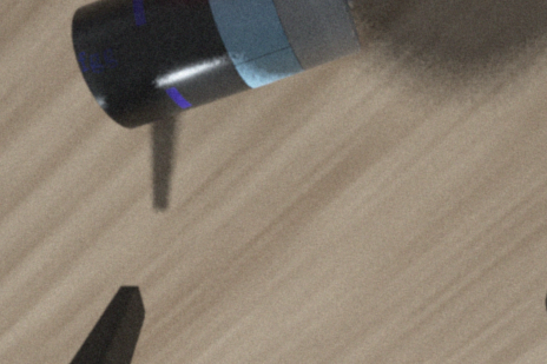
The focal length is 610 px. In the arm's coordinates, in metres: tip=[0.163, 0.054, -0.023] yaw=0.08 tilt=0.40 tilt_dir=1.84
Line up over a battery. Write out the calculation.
Battery: pixel (217, 27)
Spot straight below the gripper: (347, 277)
Offset right in the picture ≈ -0.020 m
Offset up in the picture ≈ 0.056 m
Picture right, in the arm's axes = (cos(yaw), sin(yaw)) = (cos(0.08), sin(0.08)) = (0.997, 0.080)
Picture up, in the arm's axes = (-sin(yaw), cos(yaw)) = (-0.080, 0.997)
Move = offset right × picture right + offset up × picture up = -0.020 × (0.997, 0.080) + 0.056 × (-0.080, 0.997) = (-0.024, 0.054) m
Target = tip + move = (0.163, 0.054) + (-0.024, 0.054) = (0.139, 0.108) m
Length of the move = √((-0.024)² + 0.054²) = 0.059 m
Lined up before moving (within 0.02 m)? 0.059 ≥ 0.02, so no
